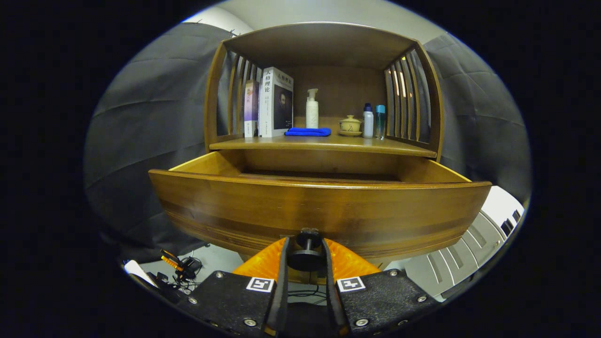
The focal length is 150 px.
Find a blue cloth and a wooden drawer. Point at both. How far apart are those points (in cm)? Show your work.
Blue cloth: at (307, 132), depth ≈ 46.9 cm
Wooden drawer: at (319, 207), depth ≈ 14.0 cm
Gap in the image plane ≈ 19.1 cm
Depth gap = 46.9 − 14.0 = 32.9 cm
Total distance = √(gap in the image plane² + depth gap²) = √(19.1² + 32.9²) = 38.0 cm
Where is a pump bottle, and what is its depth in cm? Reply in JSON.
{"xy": [312, 108], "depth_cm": 47.9}
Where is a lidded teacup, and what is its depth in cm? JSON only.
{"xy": [350, 124], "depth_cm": 46.3}
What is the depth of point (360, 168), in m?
0.440
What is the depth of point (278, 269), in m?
0.088
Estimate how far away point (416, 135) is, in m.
0.333
